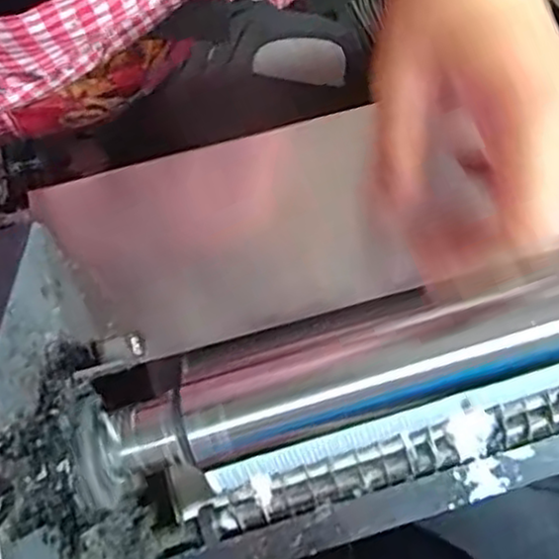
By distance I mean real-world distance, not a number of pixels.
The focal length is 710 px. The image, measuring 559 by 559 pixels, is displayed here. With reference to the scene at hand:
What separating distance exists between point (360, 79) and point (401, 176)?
0.28 meters

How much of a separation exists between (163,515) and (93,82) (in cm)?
24.7

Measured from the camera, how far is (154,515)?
40.8 cm

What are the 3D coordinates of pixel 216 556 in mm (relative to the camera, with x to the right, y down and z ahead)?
(-30, 139, 405)

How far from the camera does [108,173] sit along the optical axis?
1.377 ft

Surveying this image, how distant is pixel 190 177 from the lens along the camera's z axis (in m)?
0.48

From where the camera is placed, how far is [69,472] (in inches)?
12.42

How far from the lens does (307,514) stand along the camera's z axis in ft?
1.30

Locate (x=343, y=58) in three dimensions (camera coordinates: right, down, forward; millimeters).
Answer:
(49, -169, 521)

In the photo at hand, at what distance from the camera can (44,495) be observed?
31.1cm

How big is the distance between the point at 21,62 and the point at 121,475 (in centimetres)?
18.3

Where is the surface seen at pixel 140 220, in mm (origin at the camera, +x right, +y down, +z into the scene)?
(-91, -43, 487)

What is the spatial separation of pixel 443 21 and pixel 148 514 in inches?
11.60

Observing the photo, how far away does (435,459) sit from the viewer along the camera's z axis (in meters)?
0.39

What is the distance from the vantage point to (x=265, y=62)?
1.730 ft

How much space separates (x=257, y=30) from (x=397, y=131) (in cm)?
31.1

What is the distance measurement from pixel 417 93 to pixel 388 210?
0.156 ft

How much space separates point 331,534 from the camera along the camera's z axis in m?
0.40
